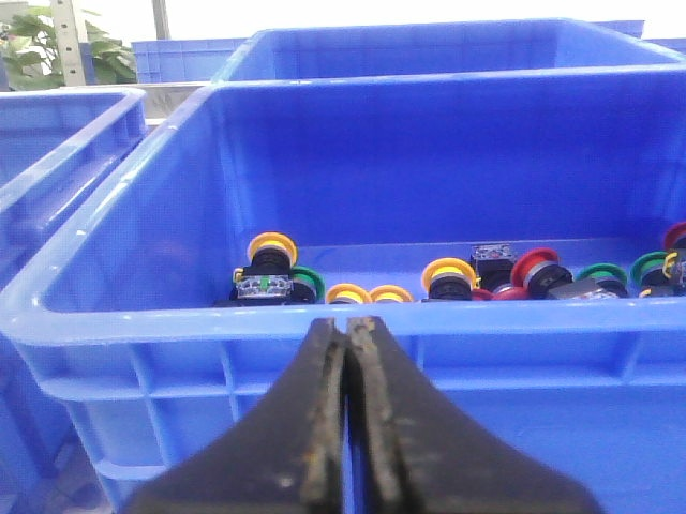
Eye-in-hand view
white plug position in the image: no white plug in this image
yellow-capped button pixel: (270, 250)
red button position in the image: (535, 267)
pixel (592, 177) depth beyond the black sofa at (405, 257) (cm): not in view
pixel (457, 50) → pixel (442, 313) length (cm): 59
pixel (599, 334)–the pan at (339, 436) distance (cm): not found
farther of pixel (185, 443) and pixel (279, 97): pixel (279, 97)
